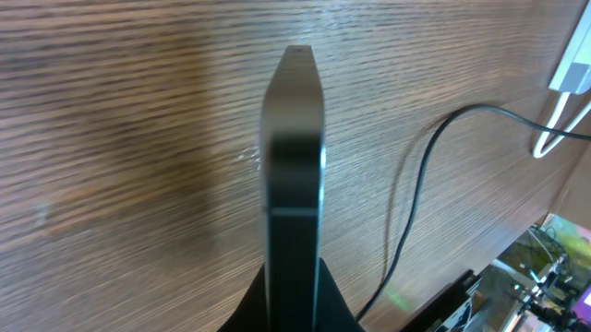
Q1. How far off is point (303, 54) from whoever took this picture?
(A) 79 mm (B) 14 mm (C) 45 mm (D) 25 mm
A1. A

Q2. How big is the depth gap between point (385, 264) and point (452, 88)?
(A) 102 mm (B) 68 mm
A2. B

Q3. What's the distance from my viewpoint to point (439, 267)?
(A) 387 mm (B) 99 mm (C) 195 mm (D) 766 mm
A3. A

